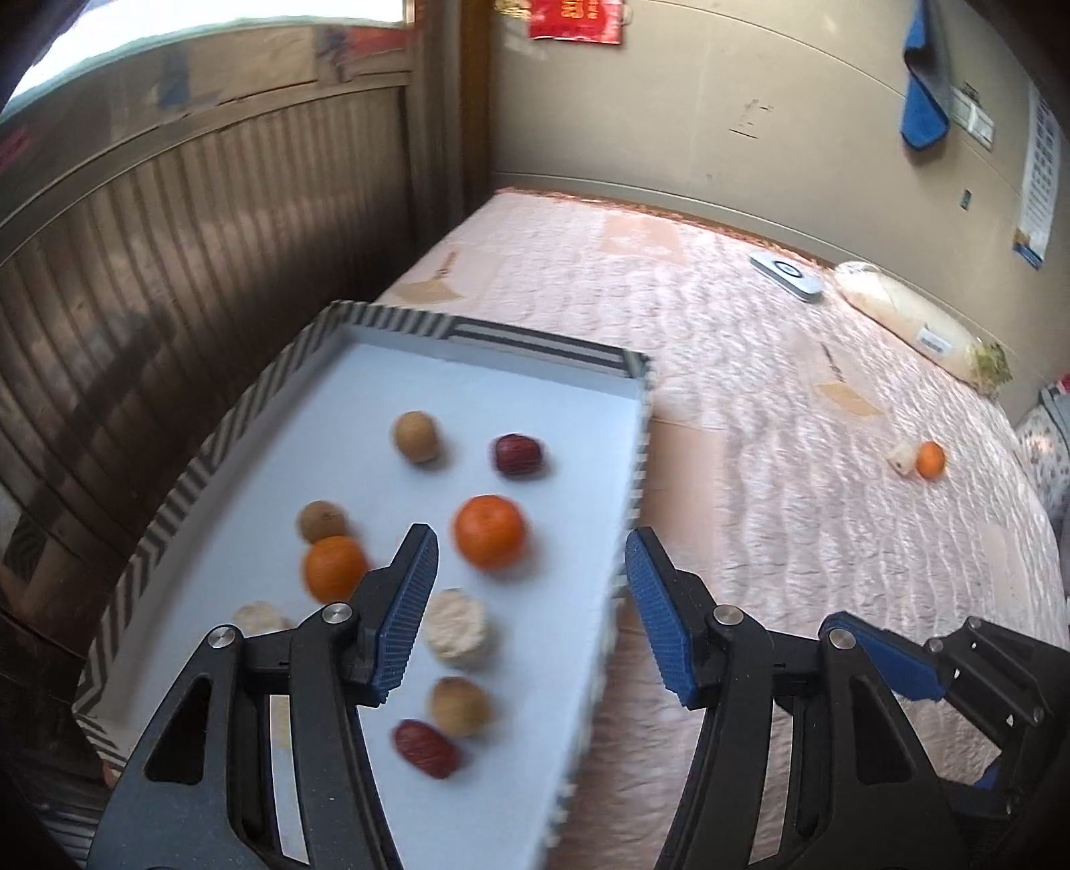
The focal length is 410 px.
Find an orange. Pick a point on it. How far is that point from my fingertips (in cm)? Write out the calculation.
Where the fingertips would meet: at (528, 544), depth ≈ 13.1 cm
Orange: at (488, 524), depth ≈ 16.8 cm
Forward = object depth - fingertip depth = 16.8 - 13.1 = 3.7 cm
Right of the fingertips ≈ -1.7 cm
Down from the fingertips ≈ 0.1 cm
Total distance = √(forward² + right² + down²) = √(3.7² + (-1.7)² + 0.1²) = 4.1 cm
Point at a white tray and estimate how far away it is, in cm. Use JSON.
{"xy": [221, 545], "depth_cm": 17.5}
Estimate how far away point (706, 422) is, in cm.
25.1
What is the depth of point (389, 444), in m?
0.23
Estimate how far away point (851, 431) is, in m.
0.26
